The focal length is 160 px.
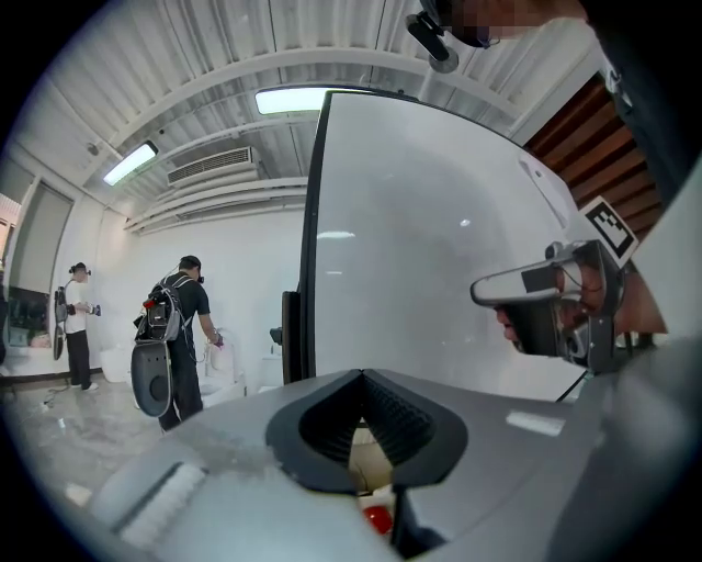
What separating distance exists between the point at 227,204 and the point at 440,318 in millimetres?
2816

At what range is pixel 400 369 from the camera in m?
0.21

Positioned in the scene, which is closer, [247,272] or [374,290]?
[374,290]

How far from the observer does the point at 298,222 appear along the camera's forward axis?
2.09 meters

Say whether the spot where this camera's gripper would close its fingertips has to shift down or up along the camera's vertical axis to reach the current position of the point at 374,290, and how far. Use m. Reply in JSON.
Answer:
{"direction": "up", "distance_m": 0.043}

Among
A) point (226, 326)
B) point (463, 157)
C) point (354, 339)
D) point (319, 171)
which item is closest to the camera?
point (354, 339)

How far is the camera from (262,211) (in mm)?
2031

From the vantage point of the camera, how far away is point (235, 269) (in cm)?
191.5

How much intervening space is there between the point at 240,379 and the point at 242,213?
2169mm

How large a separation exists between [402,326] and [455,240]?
0.17 meters

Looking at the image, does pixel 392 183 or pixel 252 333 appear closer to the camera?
pixel 392 183

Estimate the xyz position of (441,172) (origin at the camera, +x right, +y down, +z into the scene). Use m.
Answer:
(0.178, -0.222, 0.275)

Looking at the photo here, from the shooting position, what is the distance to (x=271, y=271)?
76.86 inches

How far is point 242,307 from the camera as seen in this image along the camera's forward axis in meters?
1.84

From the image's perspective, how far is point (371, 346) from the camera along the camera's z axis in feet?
0.69

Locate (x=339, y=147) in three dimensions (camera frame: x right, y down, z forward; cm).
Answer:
(-2.6, -25.6, 26.1)

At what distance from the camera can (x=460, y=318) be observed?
230 mm

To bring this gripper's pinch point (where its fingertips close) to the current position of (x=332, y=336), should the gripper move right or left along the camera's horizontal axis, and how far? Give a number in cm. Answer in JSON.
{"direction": "left", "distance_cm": 3.4}

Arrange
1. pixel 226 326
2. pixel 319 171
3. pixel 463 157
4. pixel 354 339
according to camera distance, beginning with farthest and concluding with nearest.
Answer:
pixel 226 326 → pixel 463 157 → pixel 319 171 → pixel 354 339

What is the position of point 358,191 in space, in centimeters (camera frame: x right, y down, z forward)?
(0.8, -14.8, 24.8)

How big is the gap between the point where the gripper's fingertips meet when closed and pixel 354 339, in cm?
10.3

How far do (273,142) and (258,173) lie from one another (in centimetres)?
41.5

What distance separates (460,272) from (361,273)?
16.4cm

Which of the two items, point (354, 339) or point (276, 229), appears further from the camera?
point (276, 229)

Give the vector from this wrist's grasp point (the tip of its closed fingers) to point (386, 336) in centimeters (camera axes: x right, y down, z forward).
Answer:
(3.7, 1.9, 10.6)

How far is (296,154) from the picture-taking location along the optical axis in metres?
1.58

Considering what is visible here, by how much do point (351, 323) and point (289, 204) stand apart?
227.6 cm
